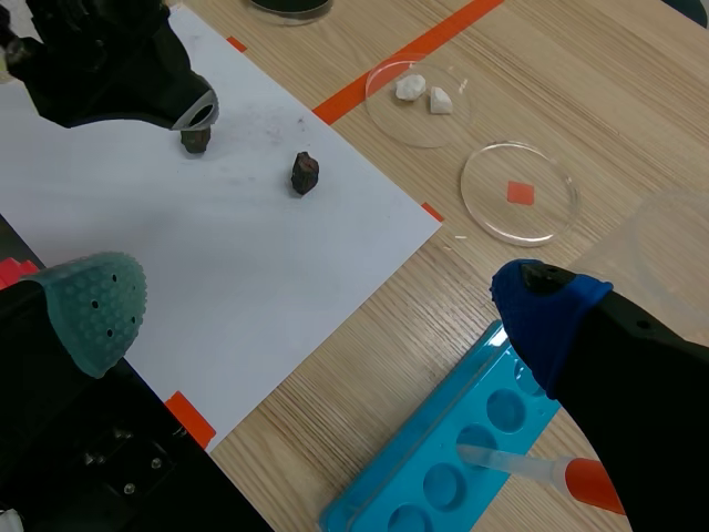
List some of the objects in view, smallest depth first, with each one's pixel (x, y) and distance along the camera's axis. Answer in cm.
1. blue test tube rack: [418, 482], 23.7 cm
2. white paper sheet: [254, 249], 29.5 cm
3. dark brown rock: [305, 174], 30.1 cm
4. dark brown rock: [195, 142], 30.6 cm
5. clear plastic container: [658, 259], 33.4 cm
6. clear petri dish: [519, 194], 34.0 cm
7. white stone: [412, 87], 35.0 cm
8. clear petri dish: [412, 124], 35.3 cm
9. white stone: [440, 102], 35.3 cm

